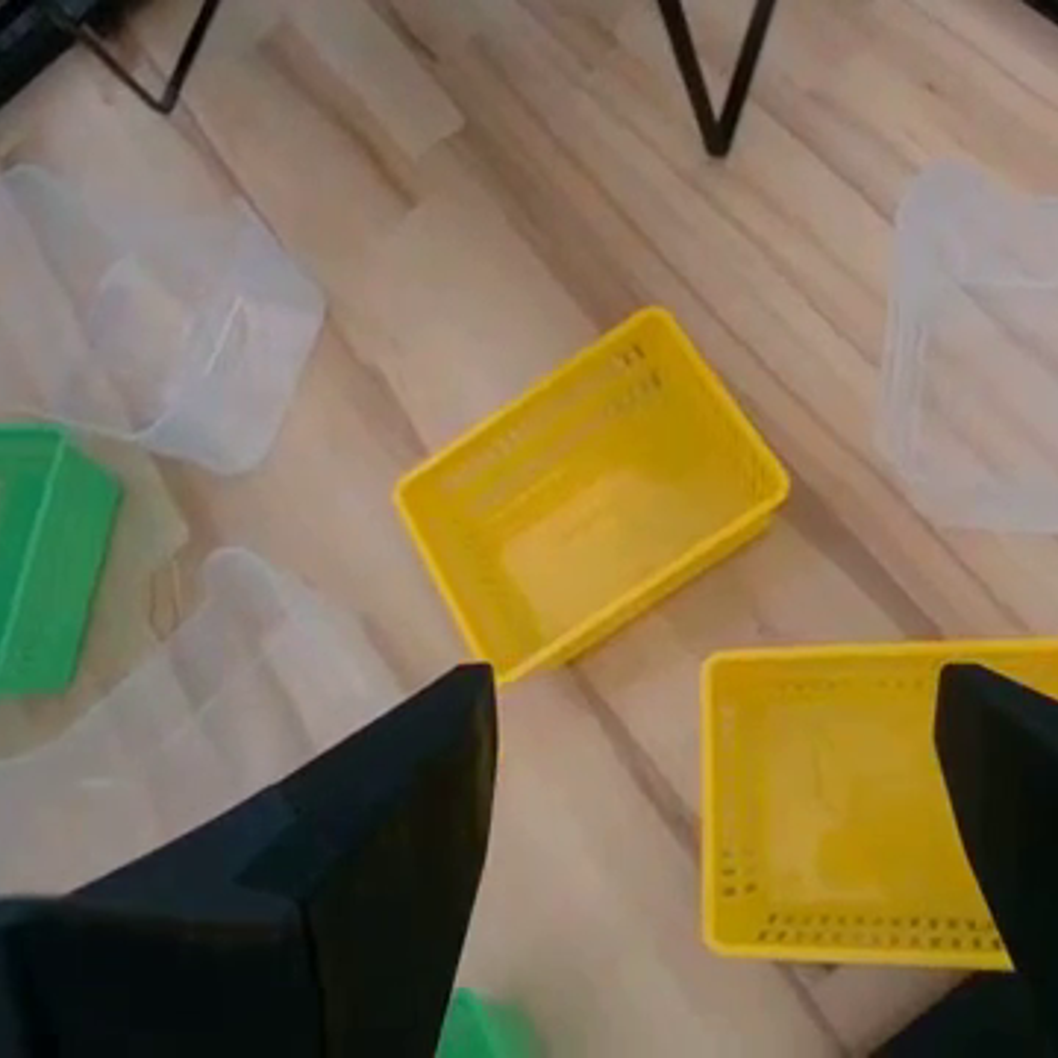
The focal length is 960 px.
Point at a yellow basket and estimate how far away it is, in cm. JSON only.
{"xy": [839, 877], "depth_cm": 39.4}
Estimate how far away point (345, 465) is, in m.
0.52
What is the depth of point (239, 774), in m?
0.49
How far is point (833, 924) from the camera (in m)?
0.38
